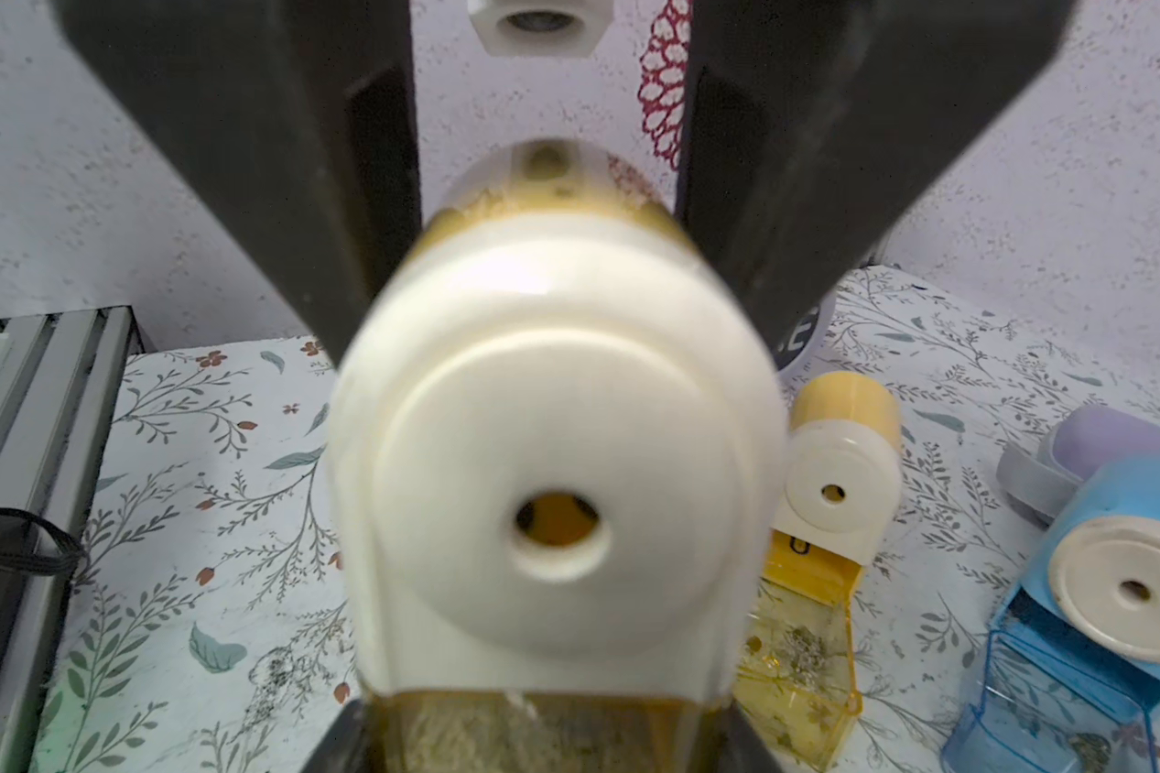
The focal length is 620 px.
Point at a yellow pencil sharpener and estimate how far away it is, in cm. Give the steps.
Position in the image: (800, 700)
Endpoints: (787, 750), (864, 377)
Size in the image = √((864 − 787)² + (750 − 377)²) = 381 px
Actual size ≈ 14.4 cm
Distance = focal length × actual size ÷ size in the image = 620 × 14.4 ÷ 381 = 23.4 cm
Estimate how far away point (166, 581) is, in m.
0.259
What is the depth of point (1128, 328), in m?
0.516
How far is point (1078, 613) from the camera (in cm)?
23.1
